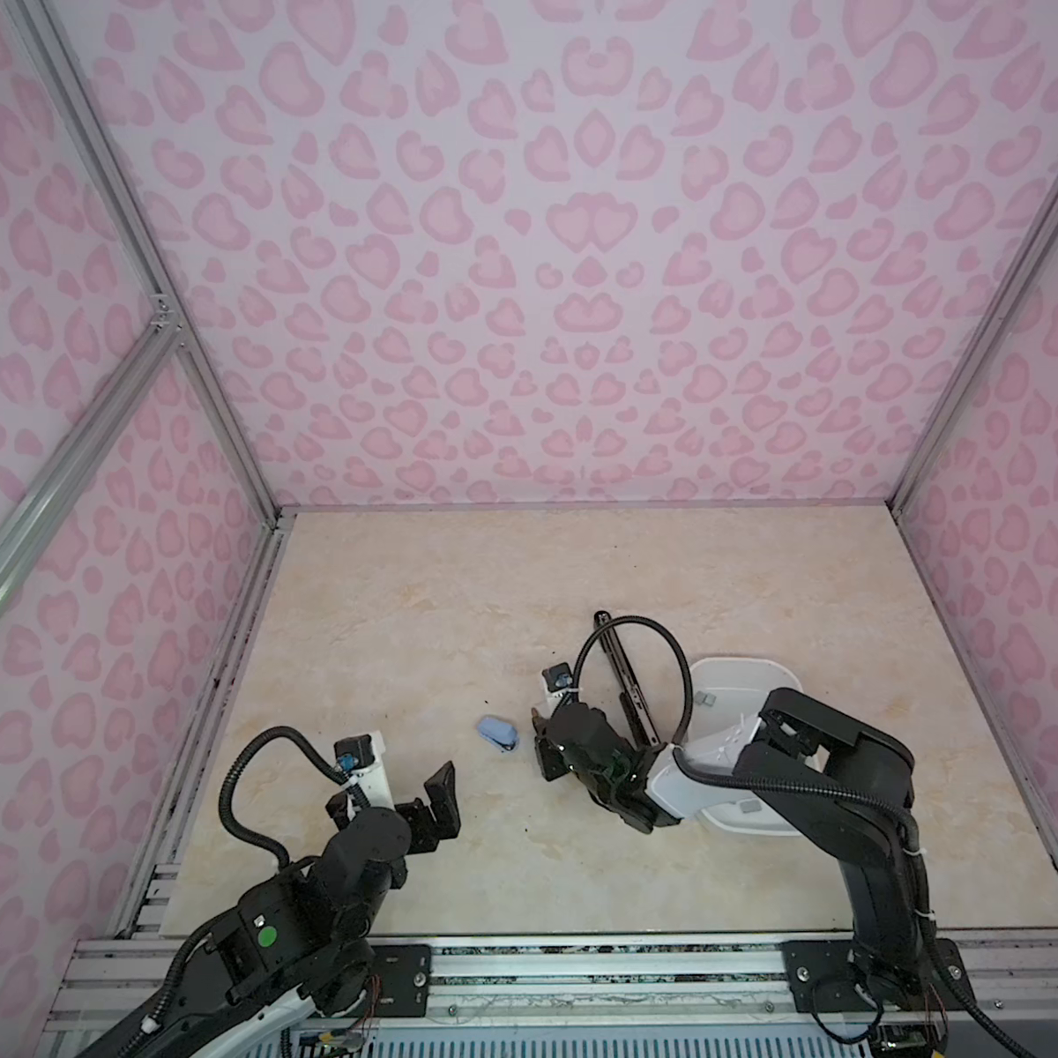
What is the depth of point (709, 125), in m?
0.808
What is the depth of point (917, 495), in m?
1.218
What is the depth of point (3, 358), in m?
0.690
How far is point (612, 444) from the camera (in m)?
1.164
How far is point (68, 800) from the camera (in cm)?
77.2
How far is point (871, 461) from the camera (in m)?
1.204
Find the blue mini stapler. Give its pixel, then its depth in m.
(503, 735), 0.915 m
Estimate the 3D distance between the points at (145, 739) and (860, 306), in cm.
120.3
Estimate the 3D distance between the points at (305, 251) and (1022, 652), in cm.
117.4
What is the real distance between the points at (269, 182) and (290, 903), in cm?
84.4
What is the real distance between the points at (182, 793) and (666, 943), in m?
0.685
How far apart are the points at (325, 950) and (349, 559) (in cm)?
71.4
